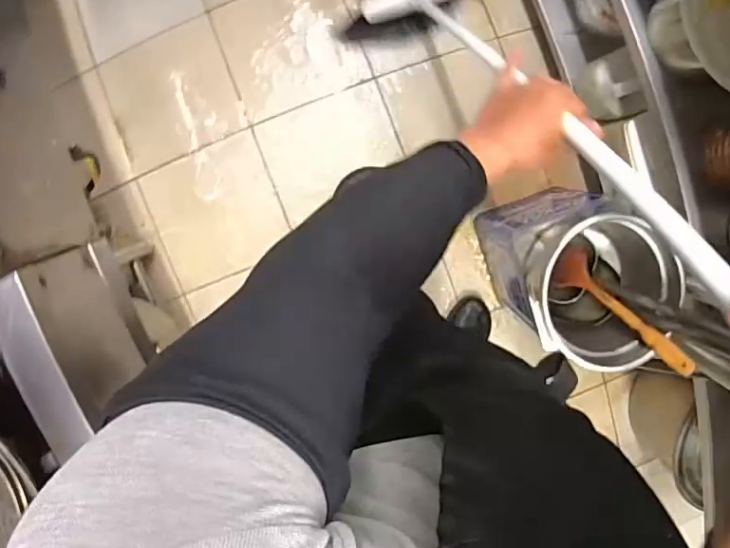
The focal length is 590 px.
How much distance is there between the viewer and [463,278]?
1.383 m

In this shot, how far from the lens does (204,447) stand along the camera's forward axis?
0.172 m

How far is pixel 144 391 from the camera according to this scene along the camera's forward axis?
0.688 feet

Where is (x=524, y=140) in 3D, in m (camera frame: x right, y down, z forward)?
(0.139, -0.117, 0.492)

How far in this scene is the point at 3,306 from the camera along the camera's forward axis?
23.62 inches

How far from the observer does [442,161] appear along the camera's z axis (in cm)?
44.4

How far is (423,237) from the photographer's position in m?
0.403

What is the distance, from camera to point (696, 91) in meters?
0.742

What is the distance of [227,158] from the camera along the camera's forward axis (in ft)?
4.399

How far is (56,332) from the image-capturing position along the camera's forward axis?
25.12 inches
